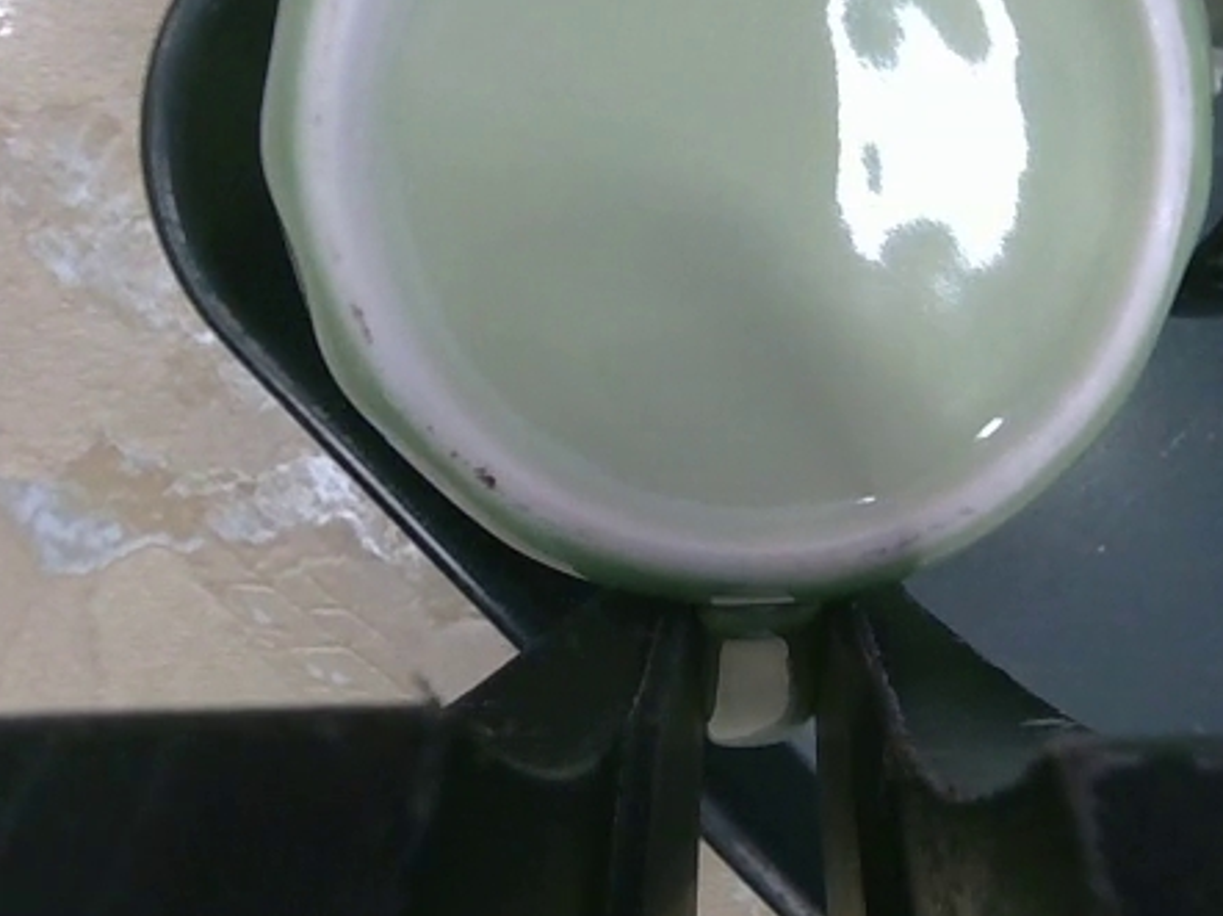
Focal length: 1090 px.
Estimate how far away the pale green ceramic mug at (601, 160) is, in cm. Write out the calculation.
Actual size ≈ 8.0 cm
Opposite edges: (267, 160), (1207, 160)
Apparent size = 1207 - 267 = 940 px
Depth = focal length * actual size / apparent size = 1090 * 8.0 / 940 = 9.3 cm
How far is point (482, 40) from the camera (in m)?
0.087
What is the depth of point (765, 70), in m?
0.089
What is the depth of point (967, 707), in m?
0.079
